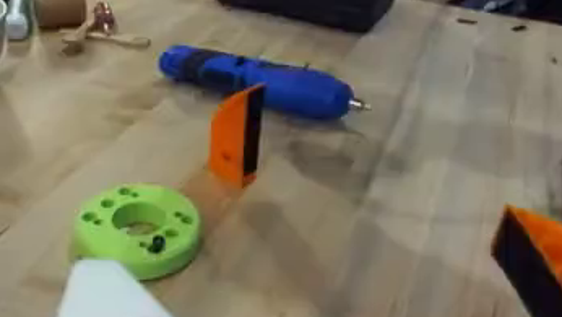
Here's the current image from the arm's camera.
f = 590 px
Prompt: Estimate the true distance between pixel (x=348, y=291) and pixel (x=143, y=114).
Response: 28.3 cm.

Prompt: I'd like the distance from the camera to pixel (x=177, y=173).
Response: 49.6 cm.

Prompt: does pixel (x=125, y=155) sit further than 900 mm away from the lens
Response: No.

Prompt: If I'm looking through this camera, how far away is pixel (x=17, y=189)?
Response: 45.3 cm.

